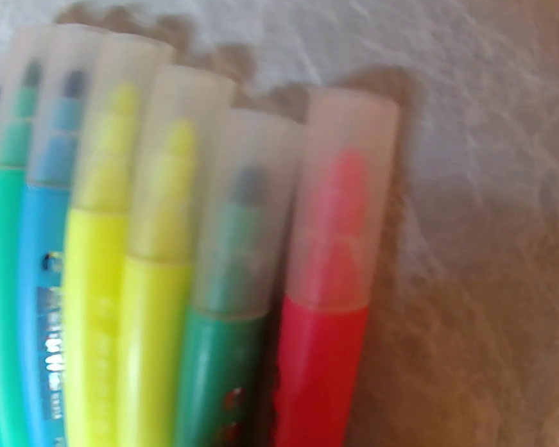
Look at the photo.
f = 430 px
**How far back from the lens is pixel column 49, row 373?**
The camera is 3.5 inches from pixel column 49, row 373.

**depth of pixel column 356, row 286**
Around 2.8 inches.

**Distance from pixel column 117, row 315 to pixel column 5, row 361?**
Just about 1.7 inches.

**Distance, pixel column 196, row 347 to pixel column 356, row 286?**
Best guess: 1.2 inches.

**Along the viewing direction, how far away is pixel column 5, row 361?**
Close to 3.6 inches.

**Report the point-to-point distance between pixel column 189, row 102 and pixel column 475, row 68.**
roughly 2.1 inches

